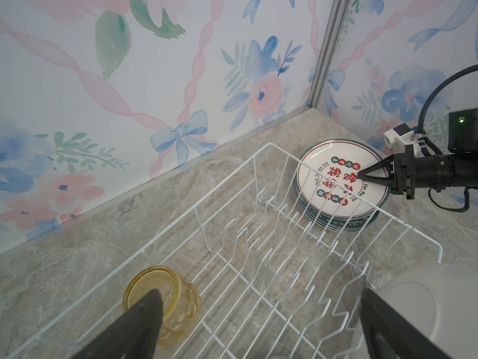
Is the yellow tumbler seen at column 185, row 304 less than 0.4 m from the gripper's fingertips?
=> yes
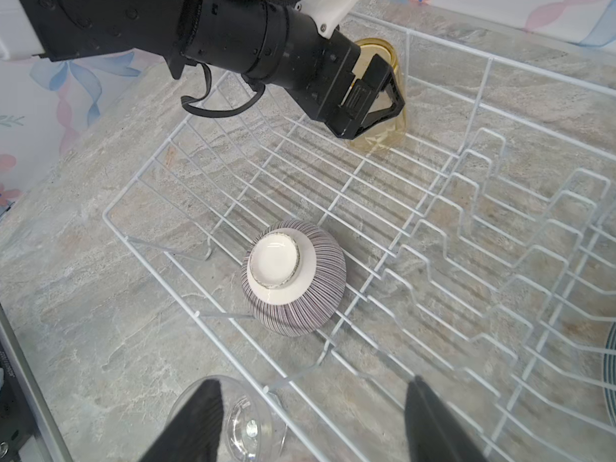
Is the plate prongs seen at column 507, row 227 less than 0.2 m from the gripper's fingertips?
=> no
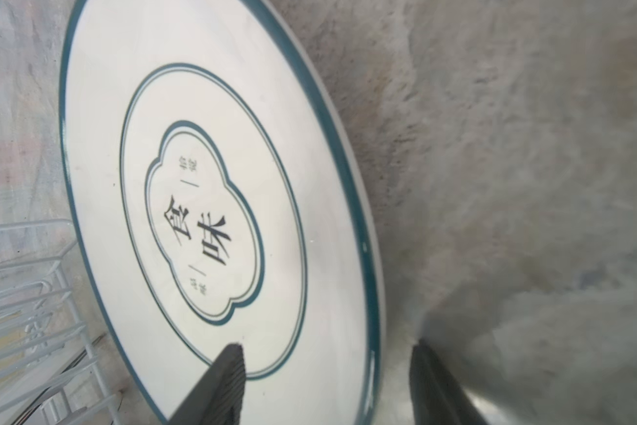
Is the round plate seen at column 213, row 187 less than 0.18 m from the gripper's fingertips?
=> yes
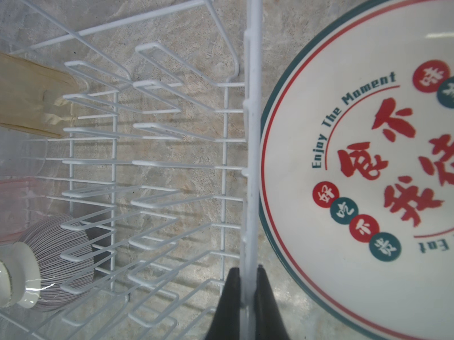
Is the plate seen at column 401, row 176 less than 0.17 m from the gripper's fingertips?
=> yes
